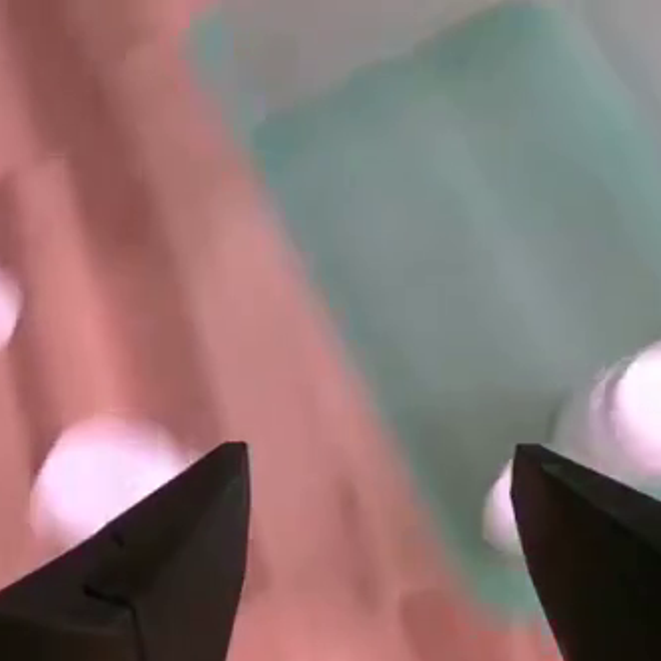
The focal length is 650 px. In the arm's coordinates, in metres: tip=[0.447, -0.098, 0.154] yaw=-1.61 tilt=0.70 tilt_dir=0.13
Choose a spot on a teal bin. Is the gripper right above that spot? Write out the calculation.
Teal bin: pixel (572, 186)
Spot straight below the gripper: (413, 531)
Gap right in the image ≈ 0.077 m
Gap up in the image ≈ 0.151 m
Image right, in the arm's axes = (cos(yaw), sin(yaw)) = (cos(-1.61), sin(-1.61)) = (-0.039, -0.999)
Image up, in the arm's axes = (-sin(yaw), cos(yaw)) = (0.999, -0.039)
Move = gap right * image right + gap up * image up = 0.077 * (-0.039, -0.999) + 0.151 * (0.999, -0.039) = (0.148, -0.083) m
Target = tip + move = (0.447, -0.098) + (0.148, -0.083) = (0.595, -0.181) m
Length of the move = sqrt(0.148^2 + (-0.083)^2) = 0.170 m
Lined up (within 0.02 m)? 0.170 >= 0.02, so no
